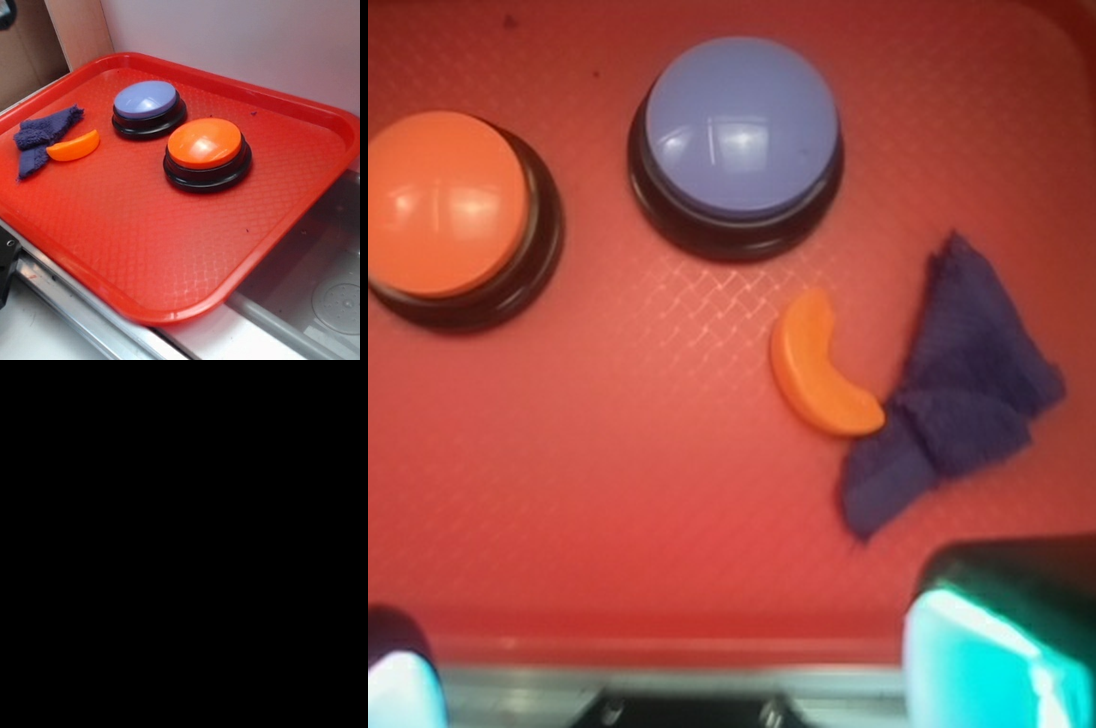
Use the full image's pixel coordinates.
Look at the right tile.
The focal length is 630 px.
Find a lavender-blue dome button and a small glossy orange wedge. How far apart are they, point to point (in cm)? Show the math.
Lavender-blue dome button: pixel (736, 133), depth ≈ 22.4 cm
Small glossy orange wedge: pixel (821, 368), depth ≈ 23.9 cm
Offset across the image ≈ 9.0 cm
Depth offset = 23.9 - 22.4 = 1.5 cm
Total distance = √(offset across the image² + depth offset²) = √(9.0² + 1.5²) = 9.1 cm
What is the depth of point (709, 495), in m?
0.251
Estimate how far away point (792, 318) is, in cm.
24.1
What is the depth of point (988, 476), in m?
0.251
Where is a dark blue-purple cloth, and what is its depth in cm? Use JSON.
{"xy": [950, 394], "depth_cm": 23.2}
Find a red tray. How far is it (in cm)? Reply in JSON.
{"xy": [618, 527], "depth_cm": 25.0}
